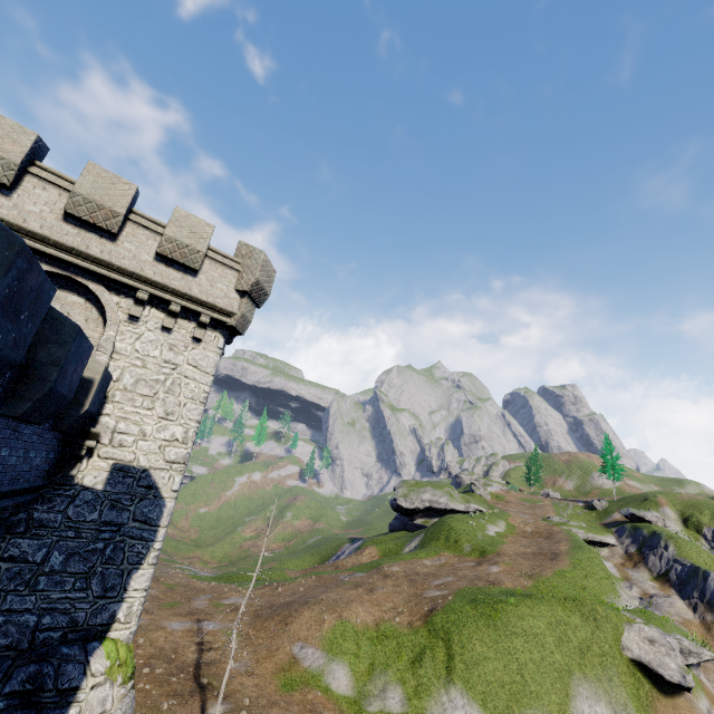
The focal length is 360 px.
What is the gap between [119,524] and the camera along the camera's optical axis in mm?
10297

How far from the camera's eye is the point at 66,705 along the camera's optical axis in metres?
8.41

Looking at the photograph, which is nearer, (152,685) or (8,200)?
(8,200)

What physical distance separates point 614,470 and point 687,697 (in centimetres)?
4263

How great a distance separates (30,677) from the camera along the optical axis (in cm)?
848

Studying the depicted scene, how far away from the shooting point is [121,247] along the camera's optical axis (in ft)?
37.2

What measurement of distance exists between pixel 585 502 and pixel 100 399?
231ft

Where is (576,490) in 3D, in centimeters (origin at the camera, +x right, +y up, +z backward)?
(4429, -2693, -7212)

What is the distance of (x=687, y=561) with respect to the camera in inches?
1356

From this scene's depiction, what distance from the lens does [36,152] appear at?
10453 millimetres

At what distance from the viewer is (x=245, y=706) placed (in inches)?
644

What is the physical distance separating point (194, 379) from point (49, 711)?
858 centimetres

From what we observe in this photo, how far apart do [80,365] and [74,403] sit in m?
2.14

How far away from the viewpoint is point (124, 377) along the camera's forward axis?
1109 centimetres

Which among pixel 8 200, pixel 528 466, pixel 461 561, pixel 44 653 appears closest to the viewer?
pixel 44 653

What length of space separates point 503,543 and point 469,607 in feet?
55.3

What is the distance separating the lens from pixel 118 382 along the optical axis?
36.0 ft

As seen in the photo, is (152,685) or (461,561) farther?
(461,561)

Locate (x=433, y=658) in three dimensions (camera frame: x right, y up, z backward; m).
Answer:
(4.47, -17.63, -20.86)

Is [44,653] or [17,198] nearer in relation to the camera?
[44,653]

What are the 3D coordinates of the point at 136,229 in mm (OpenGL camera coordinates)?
(-7223, 4188, -11703)

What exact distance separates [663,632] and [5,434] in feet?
105

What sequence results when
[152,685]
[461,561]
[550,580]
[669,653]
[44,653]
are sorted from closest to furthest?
[44,653] < [152,685] < [669,653] < [550,580] < [461,561]
